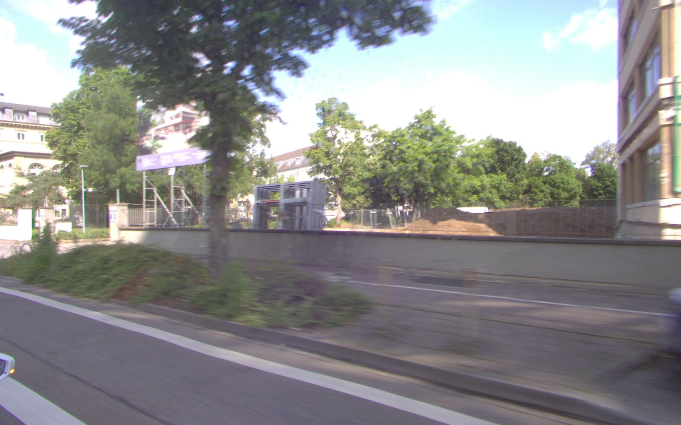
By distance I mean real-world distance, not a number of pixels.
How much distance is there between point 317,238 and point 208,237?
150 inches

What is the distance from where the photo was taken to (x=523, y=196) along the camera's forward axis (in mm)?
71262

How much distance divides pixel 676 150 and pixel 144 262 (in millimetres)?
17651

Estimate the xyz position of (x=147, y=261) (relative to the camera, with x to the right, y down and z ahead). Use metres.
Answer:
(-4.31, 1.06, 8.01)

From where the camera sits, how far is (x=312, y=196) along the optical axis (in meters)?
13.0

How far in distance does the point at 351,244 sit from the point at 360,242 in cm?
26

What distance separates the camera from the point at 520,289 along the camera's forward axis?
731cm

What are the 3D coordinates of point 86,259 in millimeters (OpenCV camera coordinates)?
(-6050, 1062, 8537)

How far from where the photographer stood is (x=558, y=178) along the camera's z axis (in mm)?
72460

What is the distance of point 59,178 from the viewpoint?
33.8m

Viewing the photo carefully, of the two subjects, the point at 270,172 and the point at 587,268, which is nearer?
the point at 587,268

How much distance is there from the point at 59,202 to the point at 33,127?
37.9 metres

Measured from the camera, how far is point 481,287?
760 cm

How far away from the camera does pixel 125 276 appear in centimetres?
746

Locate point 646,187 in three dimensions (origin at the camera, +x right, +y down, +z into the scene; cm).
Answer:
(1346, -105, 1618)

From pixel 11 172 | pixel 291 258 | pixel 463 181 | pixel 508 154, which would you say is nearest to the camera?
pixel 291 258

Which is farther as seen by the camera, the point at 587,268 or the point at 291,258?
the point at 291,258

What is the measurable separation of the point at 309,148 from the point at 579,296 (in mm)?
36674

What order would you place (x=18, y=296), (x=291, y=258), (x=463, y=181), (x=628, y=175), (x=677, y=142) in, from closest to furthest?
1. (x=18, y=296)
2. (x=291, y=258)
3. (x=677, y=142)
4. (x=628, y=175)
5. (x=463, y=181)

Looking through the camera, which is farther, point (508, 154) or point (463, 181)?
point (508, 154)

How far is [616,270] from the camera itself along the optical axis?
6841 millimetres

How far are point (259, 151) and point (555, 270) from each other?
30.4m

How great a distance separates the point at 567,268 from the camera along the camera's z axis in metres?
7.23
